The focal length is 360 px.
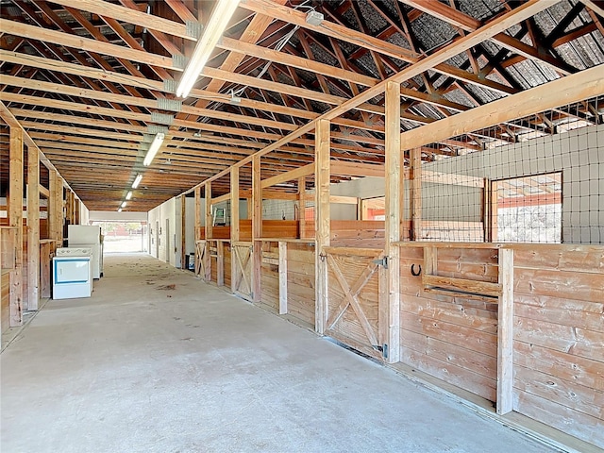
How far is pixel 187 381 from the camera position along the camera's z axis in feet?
9.78

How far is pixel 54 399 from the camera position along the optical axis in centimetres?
266

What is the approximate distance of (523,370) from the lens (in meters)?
2.36

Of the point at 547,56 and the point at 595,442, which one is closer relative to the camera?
the point at 595,442

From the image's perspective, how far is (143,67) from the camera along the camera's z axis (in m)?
4.30

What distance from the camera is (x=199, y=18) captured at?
280 centimetres

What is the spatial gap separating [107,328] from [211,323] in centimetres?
131

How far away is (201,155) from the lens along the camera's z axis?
688cm

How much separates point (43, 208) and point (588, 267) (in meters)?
13.0

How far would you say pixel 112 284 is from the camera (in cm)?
870

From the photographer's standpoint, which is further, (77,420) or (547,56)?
(547,56)

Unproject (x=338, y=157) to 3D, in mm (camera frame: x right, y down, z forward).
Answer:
(754, -1439, 7496)

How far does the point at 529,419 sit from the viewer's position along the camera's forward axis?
2293 millimetres

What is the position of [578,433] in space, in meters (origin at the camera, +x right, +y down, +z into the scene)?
(1.60, 1.20, 2.09)

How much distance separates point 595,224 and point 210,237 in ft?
25.6

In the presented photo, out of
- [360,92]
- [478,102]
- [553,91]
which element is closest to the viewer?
[553,91]

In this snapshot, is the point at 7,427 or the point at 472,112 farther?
the point at 472,112

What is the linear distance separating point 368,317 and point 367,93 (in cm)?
231

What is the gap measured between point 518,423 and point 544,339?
21.7 inches

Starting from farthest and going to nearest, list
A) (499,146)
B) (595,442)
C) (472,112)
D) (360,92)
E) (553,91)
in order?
1. (499,146)
2. (360,92)
3. (472,112)
4. (553,91)
5. (595,442)

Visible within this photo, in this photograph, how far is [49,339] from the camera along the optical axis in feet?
13.8

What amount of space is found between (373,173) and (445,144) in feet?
4.75

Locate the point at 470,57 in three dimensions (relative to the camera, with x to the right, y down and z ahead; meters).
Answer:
(1.68, -1.69, 3.61)
